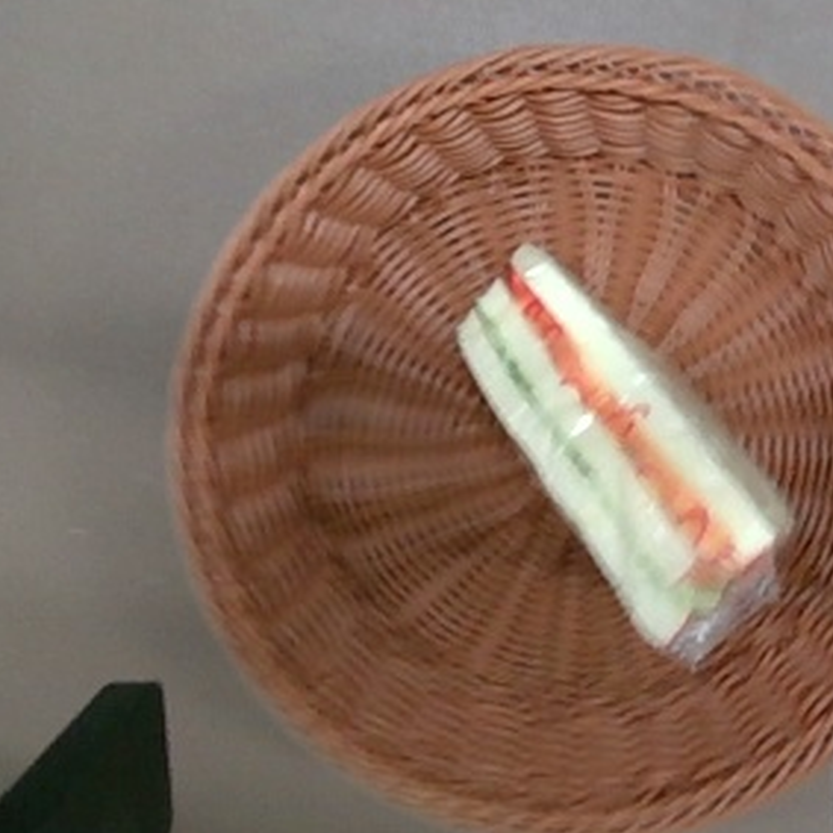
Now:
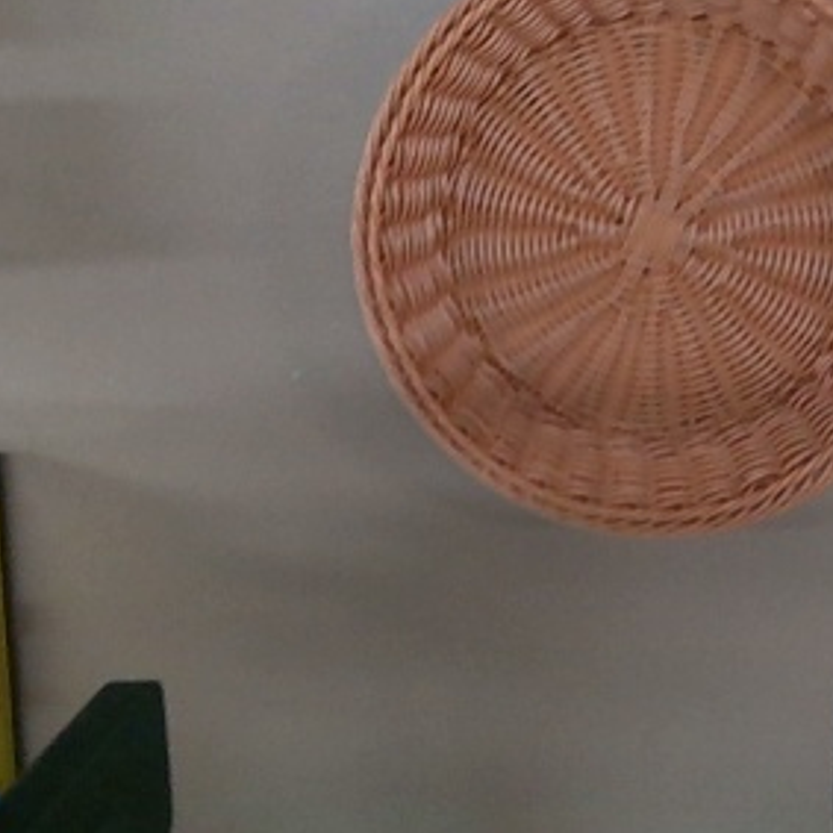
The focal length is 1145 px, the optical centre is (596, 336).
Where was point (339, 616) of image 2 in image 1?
out of view
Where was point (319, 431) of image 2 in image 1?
[95, 609]
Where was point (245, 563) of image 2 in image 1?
out of view
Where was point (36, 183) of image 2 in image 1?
out of view
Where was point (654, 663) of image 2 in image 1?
out of view
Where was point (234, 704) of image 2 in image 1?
out of view
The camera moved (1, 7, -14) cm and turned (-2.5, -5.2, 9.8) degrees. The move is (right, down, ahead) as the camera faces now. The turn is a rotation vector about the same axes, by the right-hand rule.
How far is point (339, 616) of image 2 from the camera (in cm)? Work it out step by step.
Match in image 1: out of view, so can't triangulate
Estimated depth ~ 65.5 cm
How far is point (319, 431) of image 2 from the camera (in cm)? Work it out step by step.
Match in image 1: (95, 609)
Lens distortion: small
Without the rotation = (95, 609) rotated by (2.5, 5.2, -9.8) degrees = (265, 618)
Parallax in y = 618 - 431 = 187 px
Pixels from centre = 618 - 336 = 282 px
Depth = (focal length * move down - pixels from centre * move ahead) / parallax = (1145 * 7 - 282 * (-14)) / 187 = (8015 - (-3948)) / 187 = 11963 / 187 = 64.0 cm
